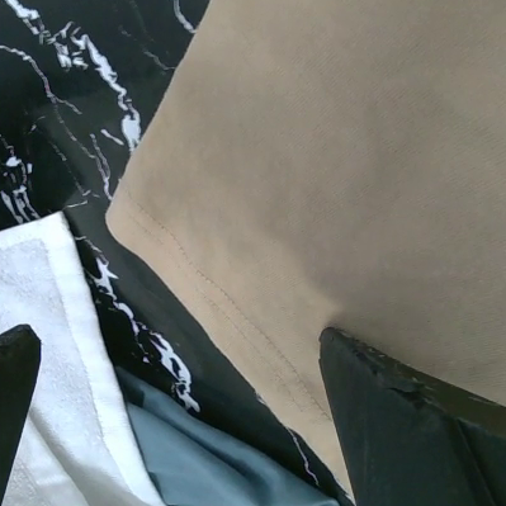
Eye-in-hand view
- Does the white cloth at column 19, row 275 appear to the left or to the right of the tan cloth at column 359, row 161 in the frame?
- Left
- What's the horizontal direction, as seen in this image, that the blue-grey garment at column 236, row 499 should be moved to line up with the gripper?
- Left
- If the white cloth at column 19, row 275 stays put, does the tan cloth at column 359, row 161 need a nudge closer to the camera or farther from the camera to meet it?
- Farther
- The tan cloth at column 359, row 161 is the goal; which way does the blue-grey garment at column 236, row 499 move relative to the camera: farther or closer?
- Closer
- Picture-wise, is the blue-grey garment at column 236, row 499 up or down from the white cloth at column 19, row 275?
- Down
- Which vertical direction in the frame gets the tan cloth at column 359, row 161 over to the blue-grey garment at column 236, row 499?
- Down
